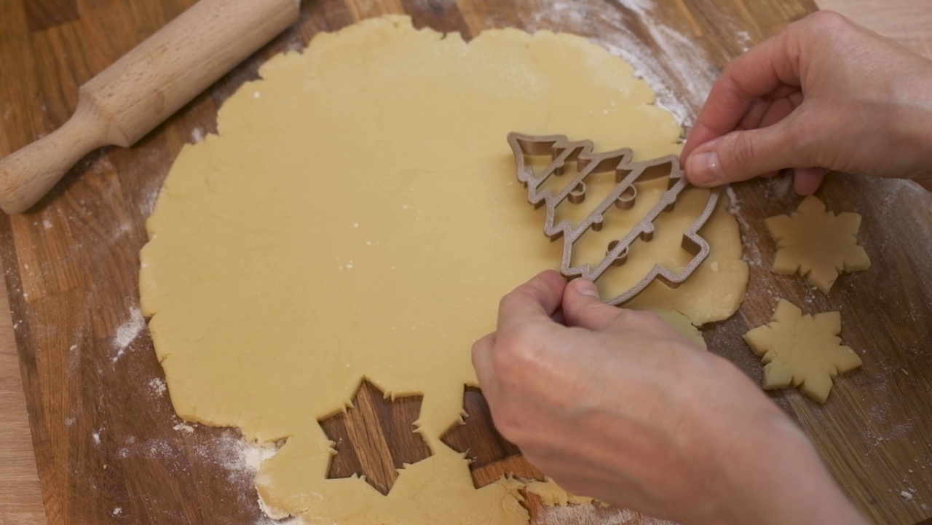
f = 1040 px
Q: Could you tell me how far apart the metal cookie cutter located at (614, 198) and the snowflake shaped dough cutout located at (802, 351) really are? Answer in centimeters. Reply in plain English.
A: Approximately 11.8cm.
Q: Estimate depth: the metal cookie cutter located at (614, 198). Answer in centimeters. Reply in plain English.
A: Looks like 52.5cm.
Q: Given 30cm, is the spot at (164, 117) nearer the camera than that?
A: no
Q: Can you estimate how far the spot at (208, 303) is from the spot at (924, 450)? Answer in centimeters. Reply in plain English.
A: I get 35.4cm.
